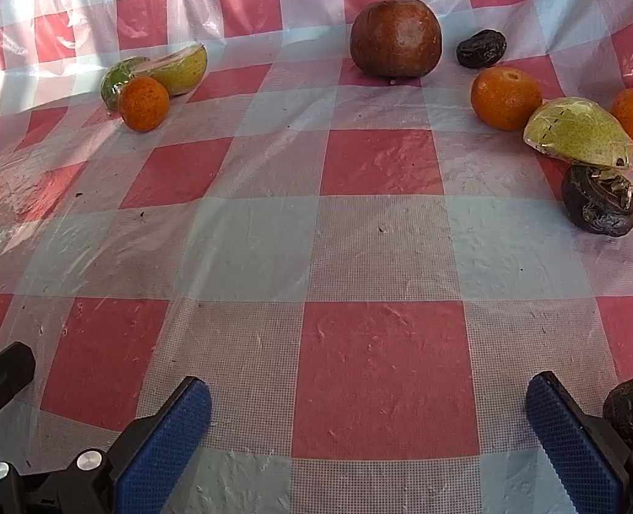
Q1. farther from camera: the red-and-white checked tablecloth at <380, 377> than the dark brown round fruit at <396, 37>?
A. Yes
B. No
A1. B

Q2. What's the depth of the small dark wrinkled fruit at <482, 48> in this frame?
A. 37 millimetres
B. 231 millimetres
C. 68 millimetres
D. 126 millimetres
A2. B

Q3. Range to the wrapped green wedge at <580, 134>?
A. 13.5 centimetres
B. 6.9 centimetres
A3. A

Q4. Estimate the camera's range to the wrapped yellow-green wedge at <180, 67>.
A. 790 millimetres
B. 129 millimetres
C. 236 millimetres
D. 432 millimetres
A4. C

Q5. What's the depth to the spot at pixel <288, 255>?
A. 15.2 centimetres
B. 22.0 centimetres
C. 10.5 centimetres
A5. A

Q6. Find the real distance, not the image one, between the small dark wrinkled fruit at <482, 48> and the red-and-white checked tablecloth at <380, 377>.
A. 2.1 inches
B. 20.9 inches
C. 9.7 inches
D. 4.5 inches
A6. C

